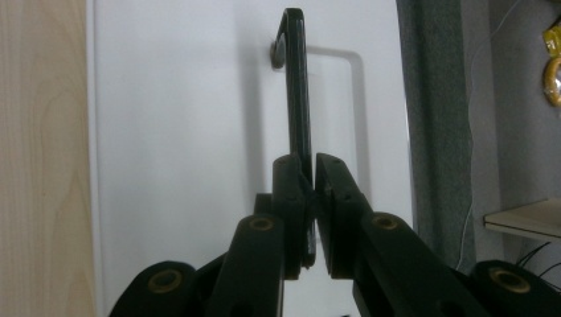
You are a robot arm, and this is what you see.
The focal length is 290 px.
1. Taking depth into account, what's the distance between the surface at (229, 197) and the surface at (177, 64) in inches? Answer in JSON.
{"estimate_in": 5.6}
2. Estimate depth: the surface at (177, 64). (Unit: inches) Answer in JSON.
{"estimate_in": 10.9}
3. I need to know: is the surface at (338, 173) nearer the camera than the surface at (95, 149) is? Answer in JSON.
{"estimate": true}
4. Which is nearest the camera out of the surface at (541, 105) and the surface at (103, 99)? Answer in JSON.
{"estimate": "surface at (103, 99)"}
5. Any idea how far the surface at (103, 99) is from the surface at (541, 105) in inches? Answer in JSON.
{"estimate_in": 93.3}
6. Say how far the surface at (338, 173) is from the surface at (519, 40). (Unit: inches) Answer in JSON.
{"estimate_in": 87.9}
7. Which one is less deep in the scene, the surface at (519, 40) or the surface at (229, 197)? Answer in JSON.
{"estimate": "surface at (229, 197)"}
